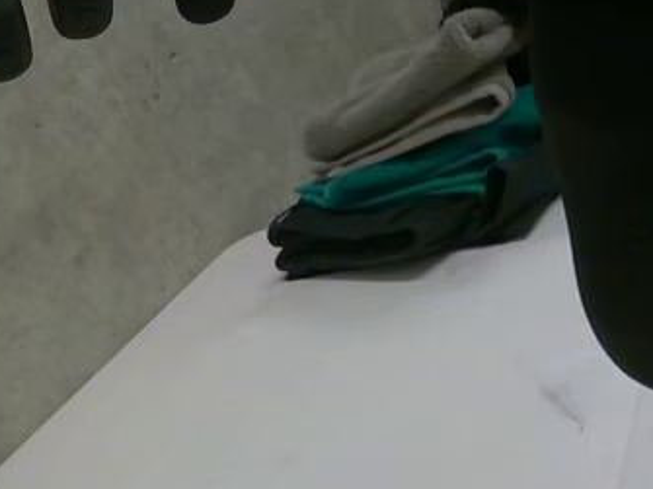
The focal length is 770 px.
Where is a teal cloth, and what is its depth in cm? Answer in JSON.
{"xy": [449, 168], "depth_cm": 61.8}
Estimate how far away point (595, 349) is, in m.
0.414
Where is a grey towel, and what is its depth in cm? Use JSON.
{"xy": [402, 86], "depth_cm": 60.9}
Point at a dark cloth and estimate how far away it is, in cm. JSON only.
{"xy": [320, 242], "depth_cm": 68.9}
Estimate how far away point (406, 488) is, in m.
0.390
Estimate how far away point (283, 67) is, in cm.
116.2
